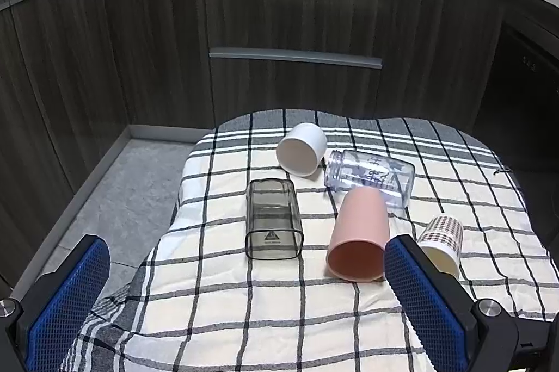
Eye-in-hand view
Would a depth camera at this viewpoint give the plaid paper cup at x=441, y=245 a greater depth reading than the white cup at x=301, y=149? no
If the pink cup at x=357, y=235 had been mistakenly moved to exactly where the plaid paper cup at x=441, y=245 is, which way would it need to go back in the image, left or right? left
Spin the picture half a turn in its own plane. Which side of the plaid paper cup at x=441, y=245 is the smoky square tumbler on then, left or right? right
